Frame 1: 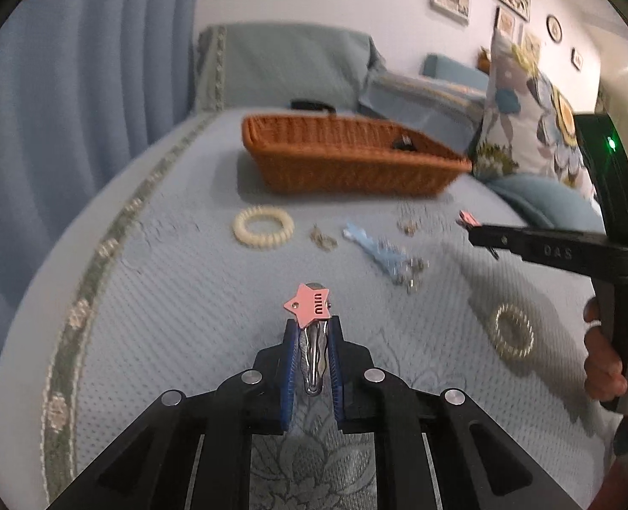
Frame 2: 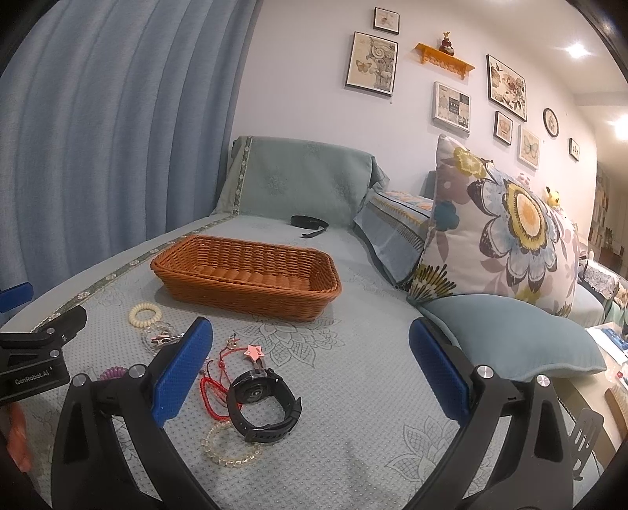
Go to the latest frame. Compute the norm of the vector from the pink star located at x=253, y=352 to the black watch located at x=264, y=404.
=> 7.0 centimetres
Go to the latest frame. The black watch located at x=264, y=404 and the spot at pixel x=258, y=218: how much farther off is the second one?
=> 96.5 centimetres
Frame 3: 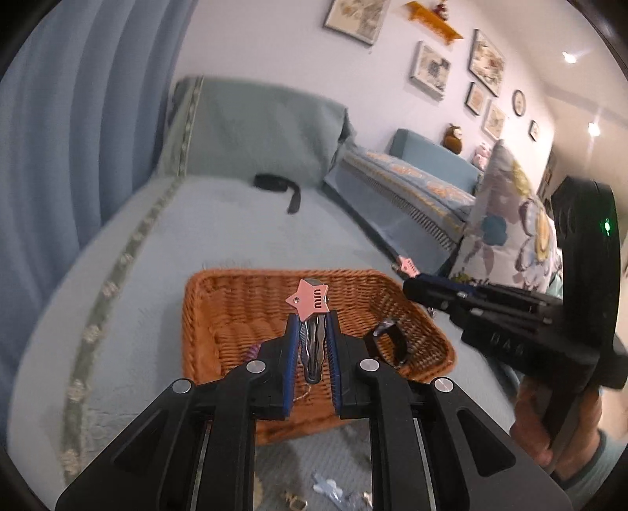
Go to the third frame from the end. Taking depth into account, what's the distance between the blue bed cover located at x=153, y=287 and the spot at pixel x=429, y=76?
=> 160.6 centimetres
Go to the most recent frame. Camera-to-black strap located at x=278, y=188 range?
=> 88.5 centimetres
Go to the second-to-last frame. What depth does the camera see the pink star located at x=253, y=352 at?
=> 25.7 centimetres
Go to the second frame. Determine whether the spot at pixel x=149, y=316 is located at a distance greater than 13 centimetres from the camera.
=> yes
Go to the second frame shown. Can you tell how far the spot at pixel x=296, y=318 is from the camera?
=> 34.6 centimetres
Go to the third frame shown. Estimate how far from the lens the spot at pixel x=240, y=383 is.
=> 6.5 centimetres
